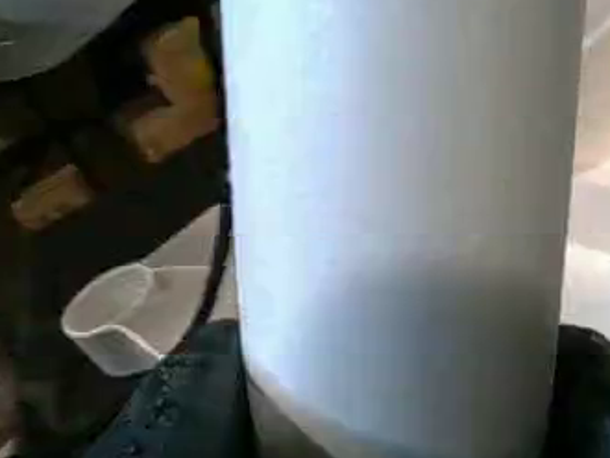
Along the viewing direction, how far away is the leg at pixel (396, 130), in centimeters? ~6.8 centimeters.
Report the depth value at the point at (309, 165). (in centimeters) ~7.2 centimeters.
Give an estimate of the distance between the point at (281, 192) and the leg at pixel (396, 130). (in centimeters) ~1.4 centimeters.
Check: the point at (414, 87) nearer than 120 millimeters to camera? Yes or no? Yes.
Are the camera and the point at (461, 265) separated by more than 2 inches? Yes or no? Yes.
